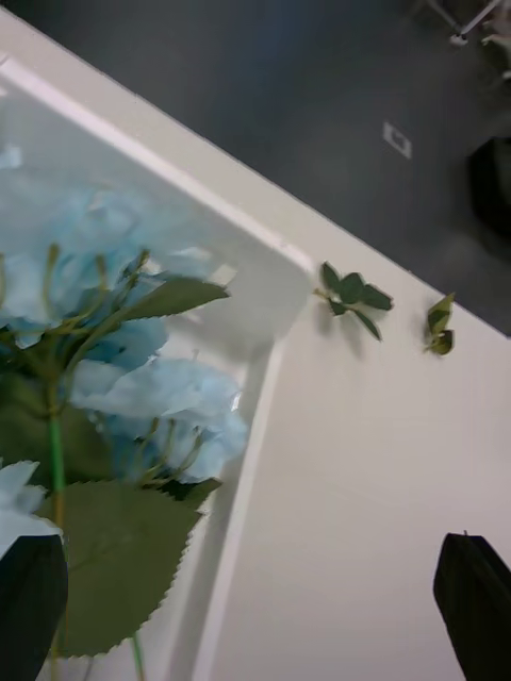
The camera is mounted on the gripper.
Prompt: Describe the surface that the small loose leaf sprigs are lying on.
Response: They are lying on a plain white tabletop.

Prompt: Work out how far the spot at pixel (394, 601) is from the spot at pixel (65, 449). Give it in centimeters. Return JSON.
Response: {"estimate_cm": 37.1}

Prompt: How far are the blue flowers at (128, 351) and the spot at pixel (323, 616) from each other? Give it in centimeters. Return JSON.
Response: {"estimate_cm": 29.8}

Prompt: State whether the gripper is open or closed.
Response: The gripper is open, with its two dark fingers far apart.

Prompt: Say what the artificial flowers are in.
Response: The artificial flowers are in a white box.

